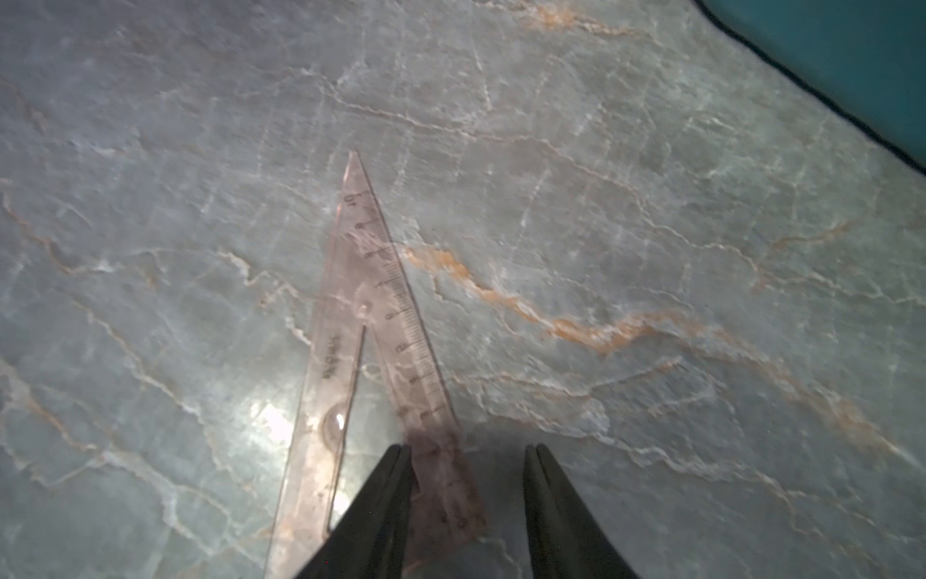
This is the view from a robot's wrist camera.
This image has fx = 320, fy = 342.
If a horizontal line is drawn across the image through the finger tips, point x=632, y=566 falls below it.
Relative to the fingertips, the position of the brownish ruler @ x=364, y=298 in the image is higher.
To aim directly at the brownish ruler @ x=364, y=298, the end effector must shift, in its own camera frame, up.
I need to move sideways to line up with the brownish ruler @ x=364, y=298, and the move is 0.03 m left.
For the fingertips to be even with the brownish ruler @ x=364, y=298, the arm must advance 0.03 m.
